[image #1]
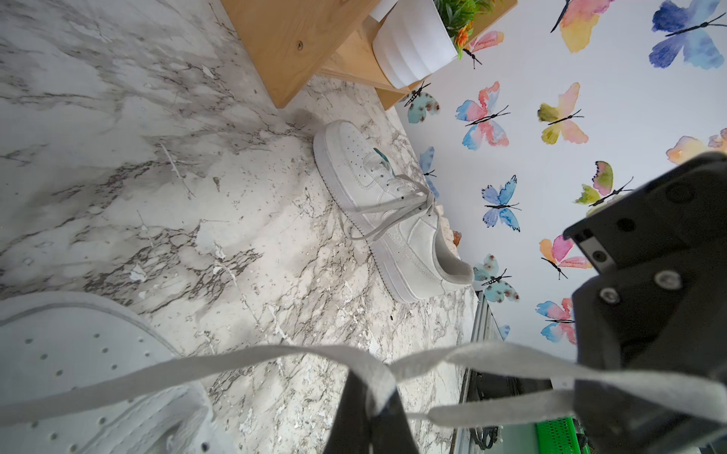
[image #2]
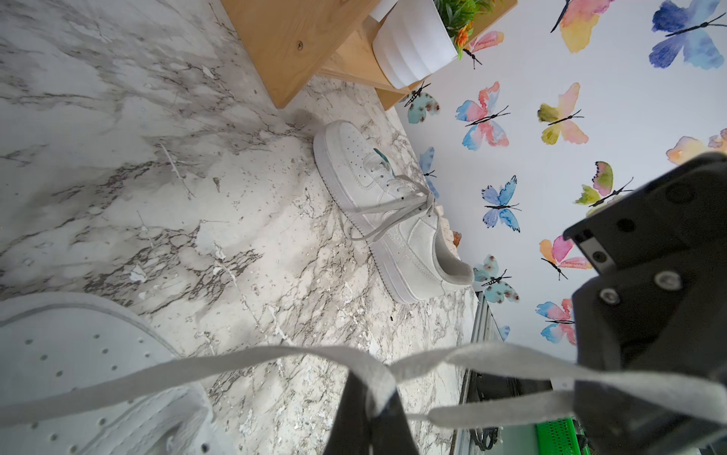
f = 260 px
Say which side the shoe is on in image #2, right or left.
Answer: Left.
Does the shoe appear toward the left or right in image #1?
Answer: Left.
